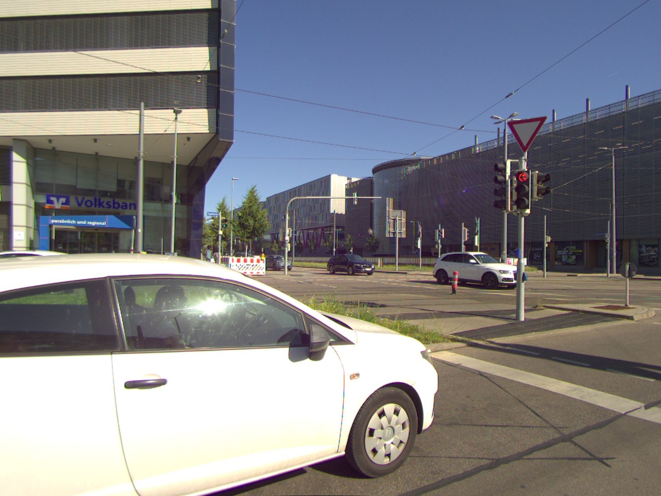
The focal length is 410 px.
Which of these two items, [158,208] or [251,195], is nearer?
[158,208]

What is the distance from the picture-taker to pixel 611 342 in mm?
6866

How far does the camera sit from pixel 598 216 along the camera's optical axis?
60705 millimetres

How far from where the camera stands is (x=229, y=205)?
40.3 metres

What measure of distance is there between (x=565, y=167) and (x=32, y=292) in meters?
75.2

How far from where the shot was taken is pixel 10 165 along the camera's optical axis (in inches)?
1030

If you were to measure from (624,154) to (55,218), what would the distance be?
223ft

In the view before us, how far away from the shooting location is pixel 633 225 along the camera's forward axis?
57.1m

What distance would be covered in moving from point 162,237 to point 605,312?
35135 millimetres

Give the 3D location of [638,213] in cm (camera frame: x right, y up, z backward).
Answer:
(4210, 449, -5632)

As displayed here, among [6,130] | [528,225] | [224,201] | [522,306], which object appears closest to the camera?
[522,306]

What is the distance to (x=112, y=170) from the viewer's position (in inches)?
1230

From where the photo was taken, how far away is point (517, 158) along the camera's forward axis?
30.0 ft

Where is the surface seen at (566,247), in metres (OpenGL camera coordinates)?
(37.37, -0.01, -65.11)

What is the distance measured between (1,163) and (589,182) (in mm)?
70812

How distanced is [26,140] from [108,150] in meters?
4.90

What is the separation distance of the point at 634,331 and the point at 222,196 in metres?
41.7

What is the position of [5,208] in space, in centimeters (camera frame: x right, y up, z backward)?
(-2303, 267, -2841)

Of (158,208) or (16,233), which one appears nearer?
(16,233)

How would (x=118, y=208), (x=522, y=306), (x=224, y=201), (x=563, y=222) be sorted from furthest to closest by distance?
1. (x=563, y=222)
2. (x=224, y=201)
3. (x=118, y=208)
4. (x=522, y=306)

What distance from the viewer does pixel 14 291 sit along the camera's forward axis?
1.81 meters

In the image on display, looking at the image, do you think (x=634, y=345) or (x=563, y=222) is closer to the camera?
(x=634, y=345)

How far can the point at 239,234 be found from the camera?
35.7 meters
